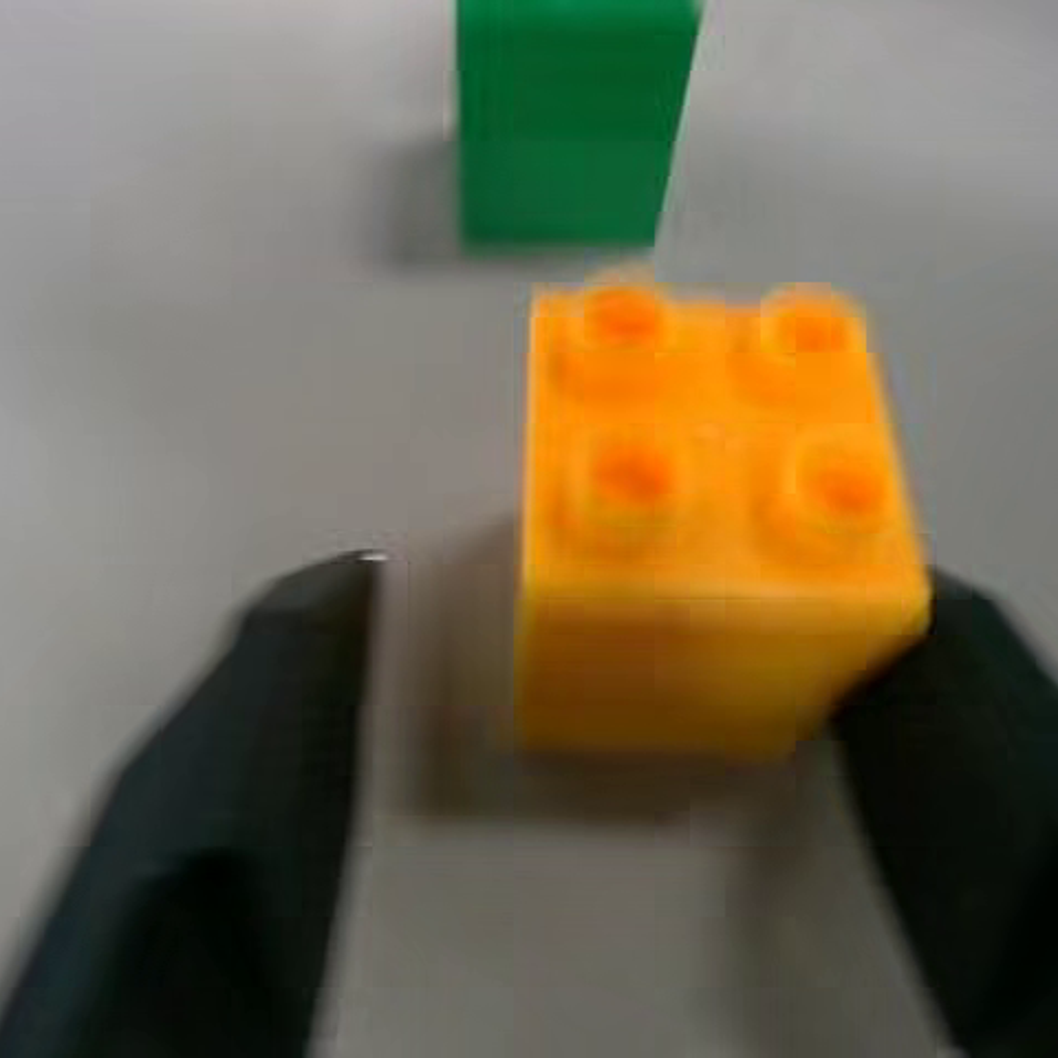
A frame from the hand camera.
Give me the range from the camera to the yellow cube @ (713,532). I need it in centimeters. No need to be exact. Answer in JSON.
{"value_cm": 7}

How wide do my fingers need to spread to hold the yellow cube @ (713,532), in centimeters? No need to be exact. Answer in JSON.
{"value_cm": 4}

